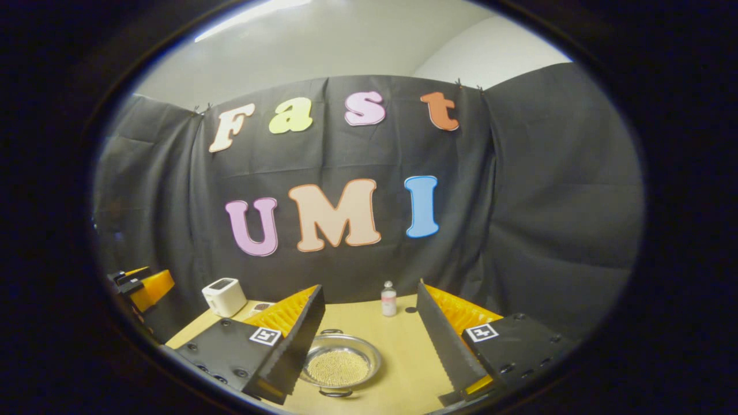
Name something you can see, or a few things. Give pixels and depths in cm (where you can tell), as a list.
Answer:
- little bottle (389, 298): 65.2 cm
- shallow metal pot (339, 364)
- white appliance (225, 296): 53.3 cm
- wooden table (403, 351)

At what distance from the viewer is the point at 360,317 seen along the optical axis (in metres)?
0.665

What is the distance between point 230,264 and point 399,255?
80.8 cm

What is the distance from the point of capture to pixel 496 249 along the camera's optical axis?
72.4 centimetres

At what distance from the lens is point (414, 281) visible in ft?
2.691

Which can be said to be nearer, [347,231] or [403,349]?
[403,349]

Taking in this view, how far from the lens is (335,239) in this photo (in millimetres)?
776

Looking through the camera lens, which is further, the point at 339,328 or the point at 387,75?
the point at 387,75

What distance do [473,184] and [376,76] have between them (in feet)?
2.803

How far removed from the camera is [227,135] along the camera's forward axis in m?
0.621

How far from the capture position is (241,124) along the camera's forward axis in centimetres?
64.0

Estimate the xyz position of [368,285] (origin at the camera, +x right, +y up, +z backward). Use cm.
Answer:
(-0.6, -38.6, -80.2)

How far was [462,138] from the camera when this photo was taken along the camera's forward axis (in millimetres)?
806

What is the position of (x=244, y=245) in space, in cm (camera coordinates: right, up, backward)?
(-56.1, -16.9, -68.0)

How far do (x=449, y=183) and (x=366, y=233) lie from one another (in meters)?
0.471

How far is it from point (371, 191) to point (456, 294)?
0.777 m

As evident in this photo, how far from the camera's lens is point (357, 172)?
0.775 m
